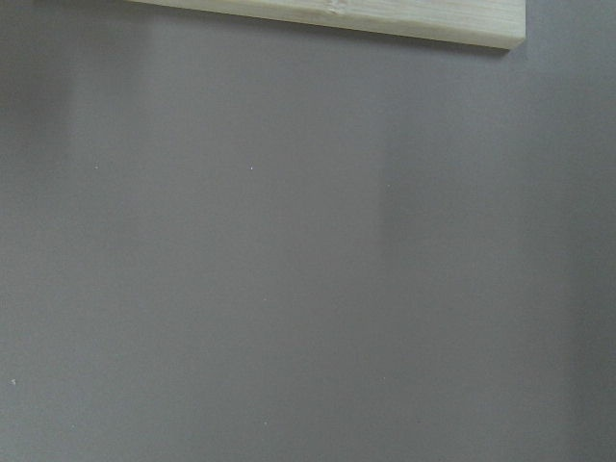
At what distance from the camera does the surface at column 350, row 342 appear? about 31.5 centimetres
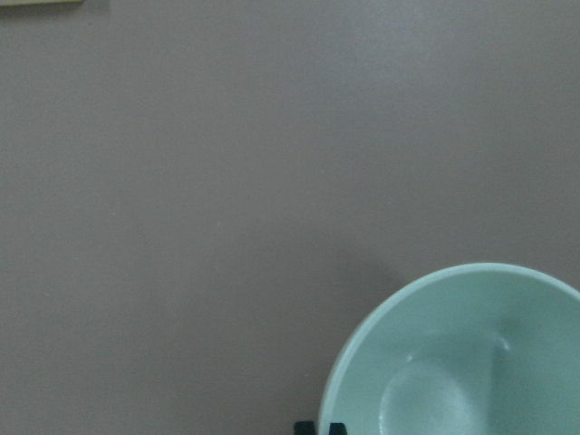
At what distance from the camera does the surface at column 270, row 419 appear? about 20.9 centimetres
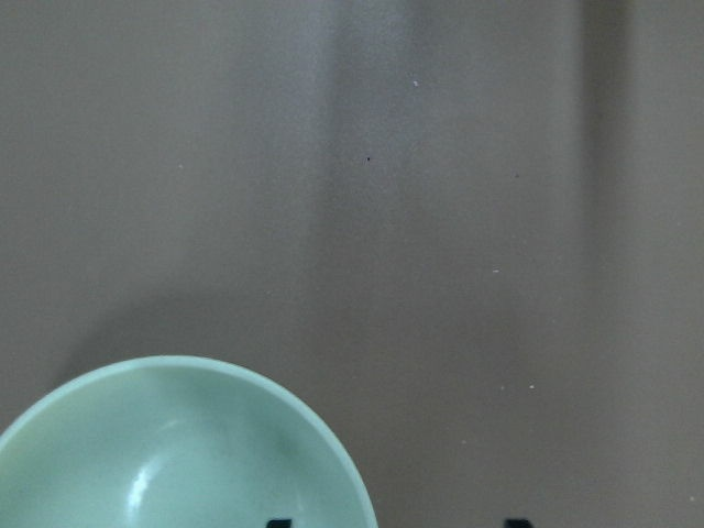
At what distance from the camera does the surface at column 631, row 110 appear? about 24.3 centimetres
